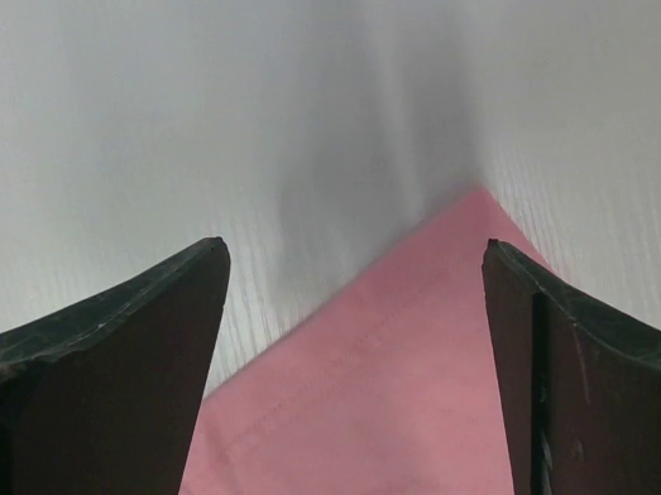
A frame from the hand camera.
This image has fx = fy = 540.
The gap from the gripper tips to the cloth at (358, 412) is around 3 inches.
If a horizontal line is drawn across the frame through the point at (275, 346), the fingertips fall above it.
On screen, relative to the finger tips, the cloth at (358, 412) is lower.
